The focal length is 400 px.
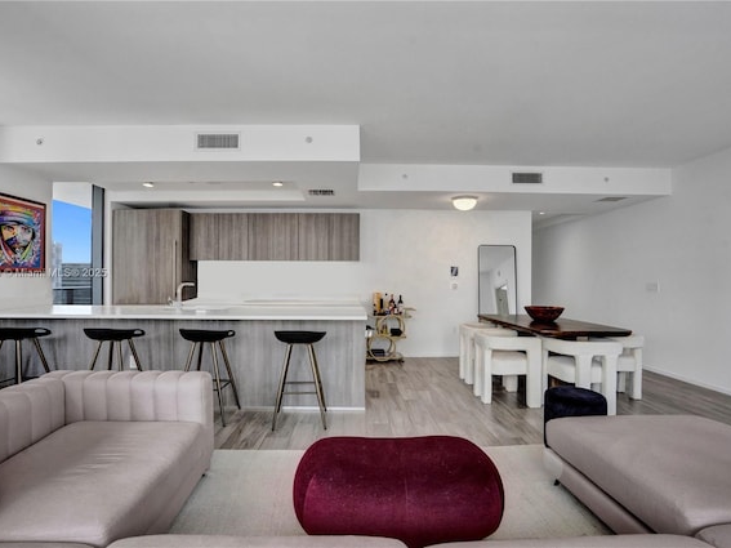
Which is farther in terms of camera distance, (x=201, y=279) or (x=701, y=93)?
(x=201, y=279)

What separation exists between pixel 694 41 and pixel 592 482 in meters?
2.60

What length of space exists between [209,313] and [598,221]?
6.38 meters

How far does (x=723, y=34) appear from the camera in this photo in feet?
7.80

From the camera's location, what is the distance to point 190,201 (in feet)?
19.4

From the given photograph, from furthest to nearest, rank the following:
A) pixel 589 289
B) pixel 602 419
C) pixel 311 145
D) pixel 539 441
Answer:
pixel 589 289
pixel 311 145
pixel 539 441
pixel 602 419

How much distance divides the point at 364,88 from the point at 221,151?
5.17 feet

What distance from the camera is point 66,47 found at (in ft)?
7.99

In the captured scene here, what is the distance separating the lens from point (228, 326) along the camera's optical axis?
3.85 meters

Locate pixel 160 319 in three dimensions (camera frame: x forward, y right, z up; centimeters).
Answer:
(379, -197, -43)

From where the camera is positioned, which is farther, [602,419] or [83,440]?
[602,419]

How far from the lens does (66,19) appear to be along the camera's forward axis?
2.18 m

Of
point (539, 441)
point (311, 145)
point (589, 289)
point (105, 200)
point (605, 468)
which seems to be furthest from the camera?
point (589, 289)

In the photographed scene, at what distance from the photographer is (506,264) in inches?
264

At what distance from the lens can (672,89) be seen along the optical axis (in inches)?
121

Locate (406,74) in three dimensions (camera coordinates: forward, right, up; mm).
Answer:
(2798, 285, 1396)

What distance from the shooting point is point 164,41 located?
239 cm

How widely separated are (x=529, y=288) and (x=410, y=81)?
4836mm

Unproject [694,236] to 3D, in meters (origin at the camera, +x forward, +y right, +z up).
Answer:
(4.96, 3.98, 0.46)

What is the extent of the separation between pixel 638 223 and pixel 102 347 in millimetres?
6986

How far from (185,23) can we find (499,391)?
4.30 meters

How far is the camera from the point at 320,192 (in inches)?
207

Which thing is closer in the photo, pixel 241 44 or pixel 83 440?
pixel 83 440
